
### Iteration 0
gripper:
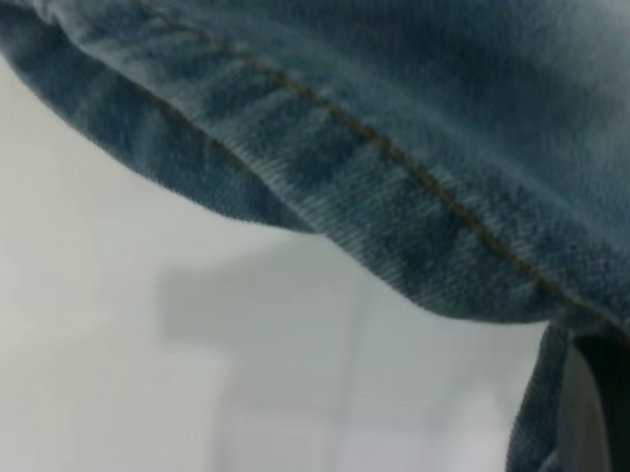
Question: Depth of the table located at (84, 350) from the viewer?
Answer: From the viewpoint of this photo, the table located at (84, 350) is 0.253 metres away.


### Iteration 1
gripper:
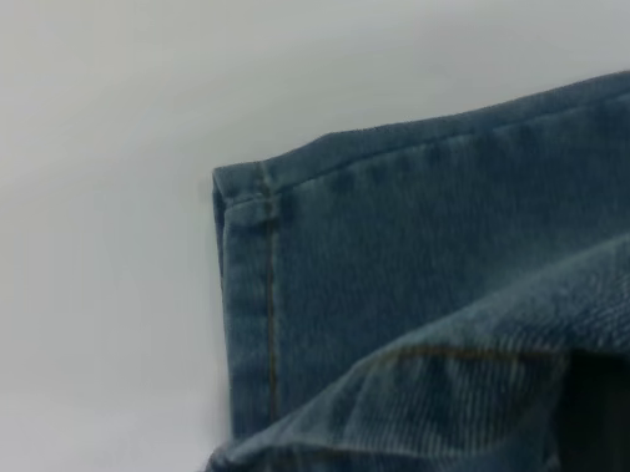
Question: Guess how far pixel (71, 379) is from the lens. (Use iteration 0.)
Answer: Measured from the camera, pixel (71, 379) is 0.255 metres away.

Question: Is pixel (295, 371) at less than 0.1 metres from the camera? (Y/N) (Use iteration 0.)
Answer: N


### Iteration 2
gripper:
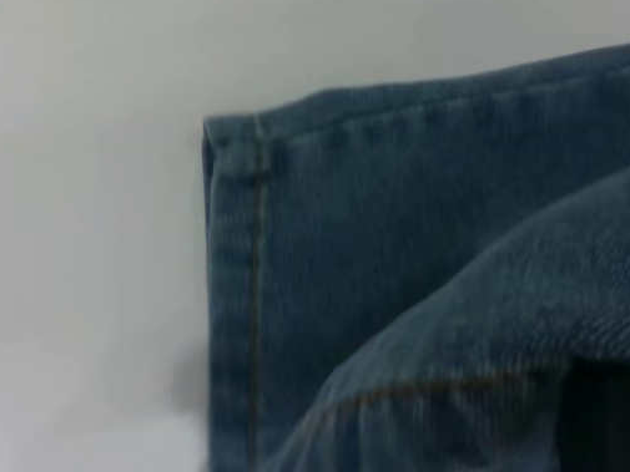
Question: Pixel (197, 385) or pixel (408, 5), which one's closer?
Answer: Depth-wise, of pixel (408, 5) and pixel (197, 385), the nearer is pixel (197, 385).


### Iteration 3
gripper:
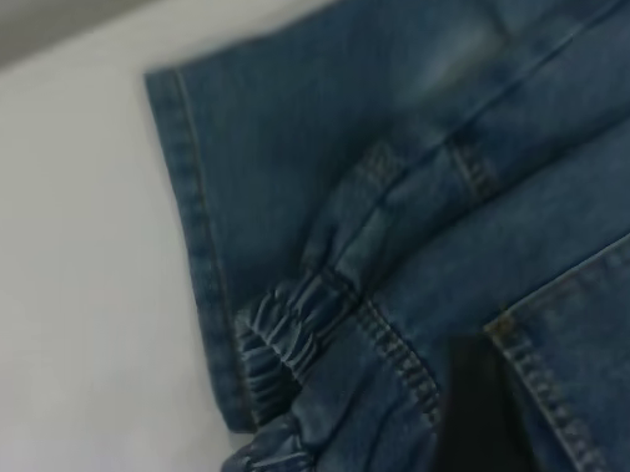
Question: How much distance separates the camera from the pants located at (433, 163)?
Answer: The distance between the lens and the pants located at (433, 163) is 0.353 metres.

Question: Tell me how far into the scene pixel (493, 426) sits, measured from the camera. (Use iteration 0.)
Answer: Pixel (493, 426) appears at a camera distance of 0.261 metres.

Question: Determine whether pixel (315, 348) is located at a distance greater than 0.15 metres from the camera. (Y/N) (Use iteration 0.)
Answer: Y

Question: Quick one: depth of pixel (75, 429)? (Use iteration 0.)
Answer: The range from the camera to pixel (75, 429) is 0.258 metres.

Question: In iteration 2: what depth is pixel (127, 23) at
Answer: The camera sees pixel (127, 23) at a depth of 0.298 metres.

